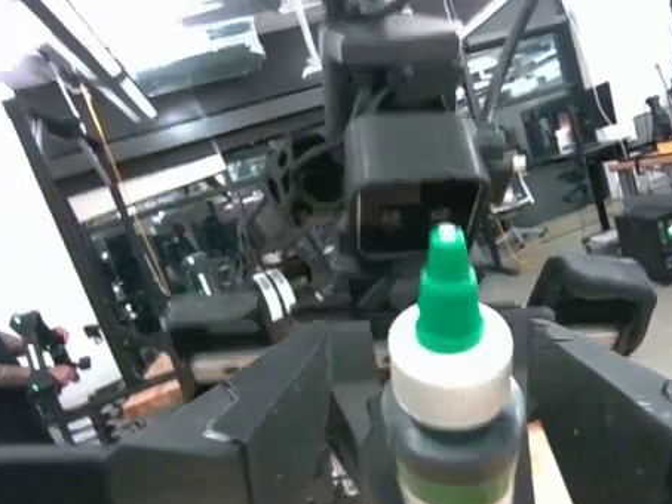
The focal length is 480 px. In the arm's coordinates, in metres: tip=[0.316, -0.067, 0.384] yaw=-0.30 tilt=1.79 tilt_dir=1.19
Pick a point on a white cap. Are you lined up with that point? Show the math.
White cap: pixel (450, 386)
Spot straight below the gripper: (489, 484)
Offset right in the picture: about 0.000 m
Offset up in the picture: about -0.016 m (measured in the arm's xy plane; from this camera angle, the point appears above the landing spot)
Picture right, in the arm's axes = (cos(yaw), sin(yaw)) = (cos(-0.30), sin(-0.30)) = (0.955, -0.296)
Picture up, in the arm's axes = (-sin(yaw), cos(yaw)) = (0.296, 0.955)
Move = offset right * picture right + offset up * picture up = 0.000 * (0.955, -0.296) + (-0.016) * (0.296, 0.955) = (-0.005, -0.015) m
Target = tip + move = (0.316, -0.067) + (-0.005, -0.015) = (0.311, -0.082) m
Distance to move = sqrt((-0.005)^2 + (-0.015)^2) = 0.016 m
Lined up (within 0.02 m)? 0.016 < 0.02, so yes
